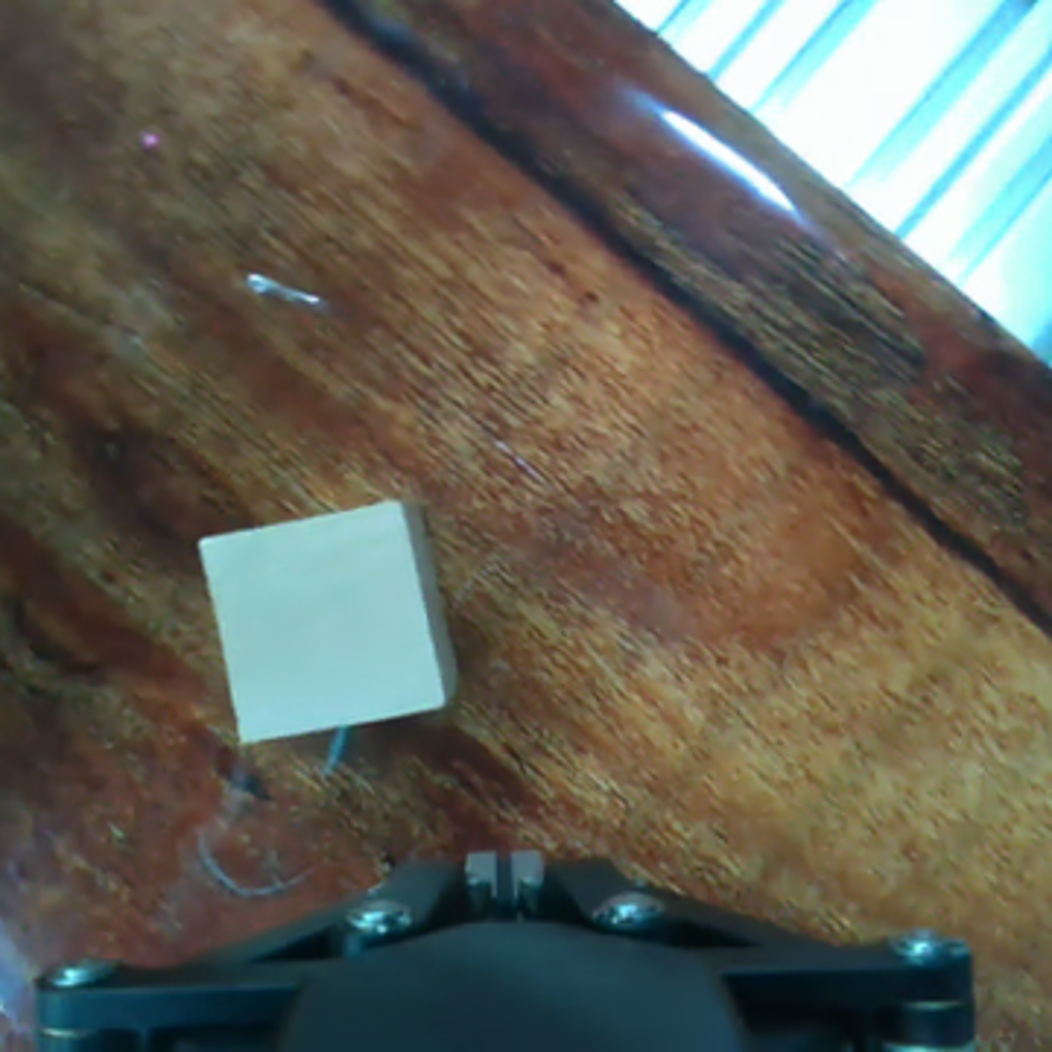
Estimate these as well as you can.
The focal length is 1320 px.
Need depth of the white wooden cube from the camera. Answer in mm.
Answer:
368
